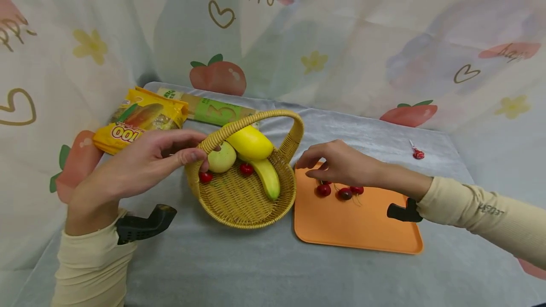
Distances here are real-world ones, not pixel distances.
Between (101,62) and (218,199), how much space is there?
398mm

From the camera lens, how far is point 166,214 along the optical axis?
0.257 m

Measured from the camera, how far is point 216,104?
55.4cm

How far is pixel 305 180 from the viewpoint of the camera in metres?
0.514

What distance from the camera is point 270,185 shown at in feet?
1.448

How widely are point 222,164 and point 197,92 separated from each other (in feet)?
1.018

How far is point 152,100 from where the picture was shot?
452mm

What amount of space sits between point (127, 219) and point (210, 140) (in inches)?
5.82

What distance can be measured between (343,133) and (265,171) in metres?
0.312

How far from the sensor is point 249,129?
42.3 cm

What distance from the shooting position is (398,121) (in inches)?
26.86

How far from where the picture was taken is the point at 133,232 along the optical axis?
24.1 centimetres

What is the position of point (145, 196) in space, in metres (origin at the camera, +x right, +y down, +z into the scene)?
(-0.232, 0.094, 0.405)

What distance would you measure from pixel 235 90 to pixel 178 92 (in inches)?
6.36

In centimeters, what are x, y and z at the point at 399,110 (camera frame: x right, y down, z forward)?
(42.6, -15.2, 64.5)

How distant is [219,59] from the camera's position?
1.727 feet

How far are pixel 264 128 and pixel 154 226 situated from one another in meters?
0.390

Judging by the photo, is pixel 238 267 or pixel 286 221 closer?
pixel 238 267

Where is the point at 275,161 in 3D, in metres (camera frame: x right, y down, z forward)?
(0.028, 0.020, 0.474)
